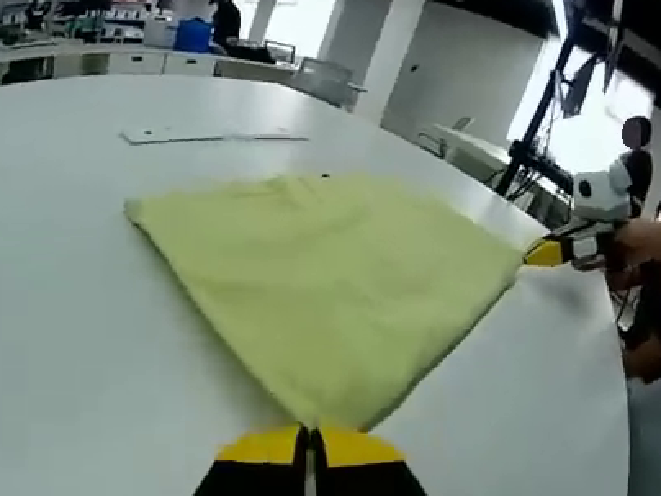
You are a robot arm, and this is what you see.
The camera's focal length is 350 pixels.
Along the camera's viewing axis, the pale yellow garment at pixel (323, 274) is 22 cm out.
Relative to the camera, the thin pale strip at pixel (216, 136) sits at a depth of 42 cm.
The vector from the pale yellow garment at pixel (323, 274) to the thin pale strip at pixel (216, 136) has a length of 29 cm.
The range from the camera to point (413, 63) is 462 cm.
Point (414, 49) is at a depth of 455 cm.
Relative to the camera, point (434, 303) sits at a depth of 24 cm.
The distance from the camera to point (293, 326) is 18 cm.
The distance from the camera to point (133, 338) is 14 cm.
